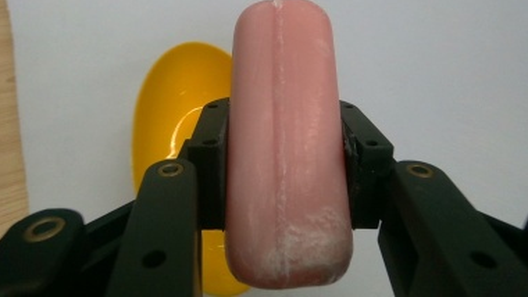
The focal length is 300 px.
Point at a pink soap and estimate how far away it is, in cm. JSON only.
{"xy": [288, 217], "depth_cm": 7.5}
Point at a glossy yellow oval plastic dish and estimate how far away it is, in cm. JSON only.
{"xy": [188, 78], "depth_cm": 17.2}
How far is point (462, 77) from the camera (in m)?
0.244
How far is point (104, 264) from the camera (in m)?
0.063
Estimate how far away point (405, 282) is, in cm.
6.9
